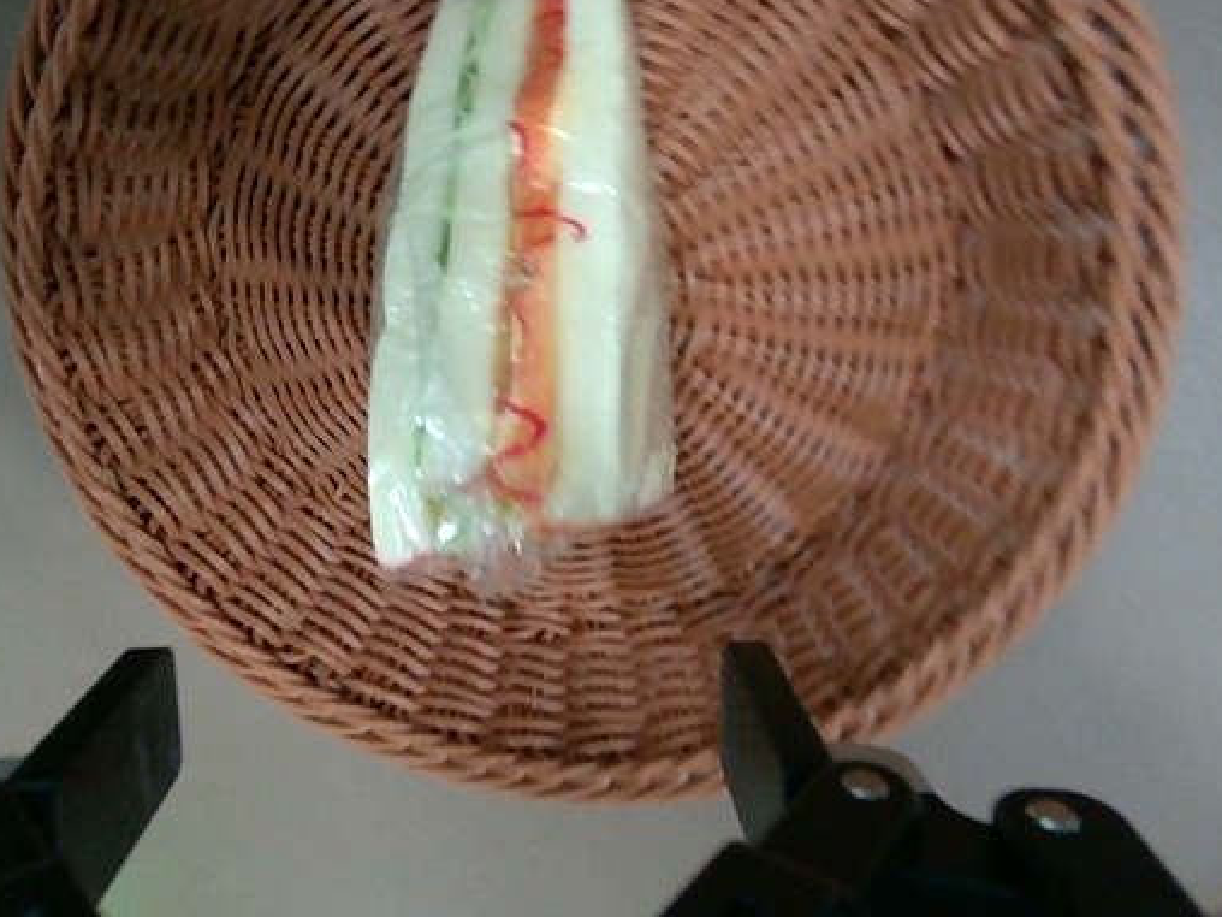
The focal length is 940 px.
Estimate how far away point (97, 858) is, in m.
0.12
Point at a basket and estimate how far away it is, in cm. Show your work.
Position in the image: (927, 244)
Endpoints: (6, 281), (1179, 281)
Size in the image = 1179 - 6 = 1173 px
Physical size ≈ 28.8 cm
Depth = focal length · physical size / size in the image = 940 · 28.8 / 1173 = 23.1 cm
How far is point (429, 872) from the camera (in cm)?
36.8
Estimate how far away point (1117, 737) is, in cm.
31.1
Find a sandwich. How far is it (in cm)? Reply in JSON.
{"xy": [518, 258], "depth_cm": 18.2}
